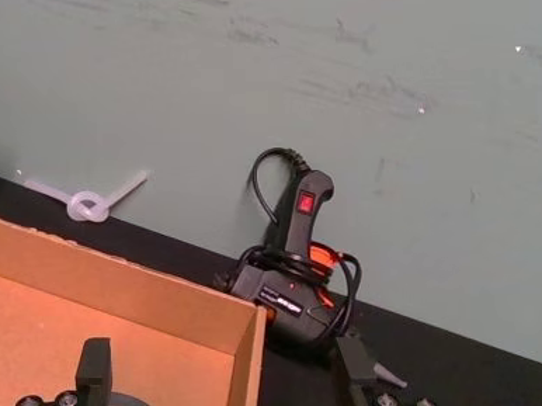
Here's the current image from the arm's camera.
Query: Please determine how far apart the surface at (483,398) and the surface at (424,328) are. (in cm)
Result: 6.2 centimeters
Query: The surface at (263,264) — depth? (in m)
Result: 0.344 meters
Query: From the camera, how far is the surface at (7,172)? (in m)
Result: 0.414 meters
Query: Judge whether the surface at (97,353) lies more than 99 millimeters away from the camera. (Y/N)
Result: Y
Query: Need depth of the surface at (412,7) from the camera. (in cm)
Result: 33.0 centimeters
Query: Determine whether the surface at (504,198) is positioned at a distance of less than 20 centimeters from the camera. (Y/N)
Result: N
